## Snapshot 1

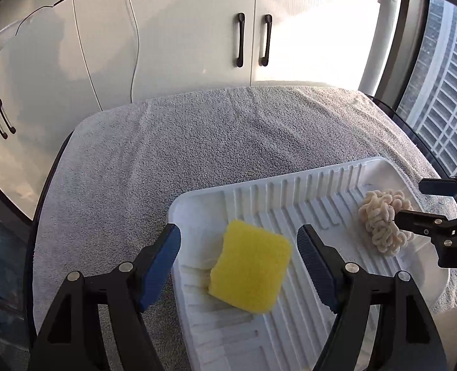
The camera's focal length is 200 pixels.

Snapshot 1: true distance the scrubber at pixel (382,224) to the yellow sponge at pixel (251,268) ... 13.4 centimeters
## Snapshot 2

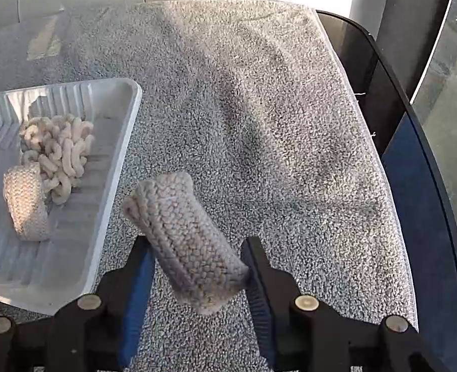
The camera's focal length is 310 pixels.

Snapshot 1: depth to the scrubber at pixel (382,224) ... 14.7 centimeters
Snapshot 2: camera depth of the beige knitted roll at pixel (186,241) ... 10.4 centimeters
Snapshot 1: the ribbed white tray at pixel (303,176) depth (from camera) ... 18.4 centimeters
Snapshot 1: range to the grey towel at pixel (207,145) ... 25.5 centimeters
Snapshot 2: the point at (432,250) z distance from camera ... 19.6 centimeters
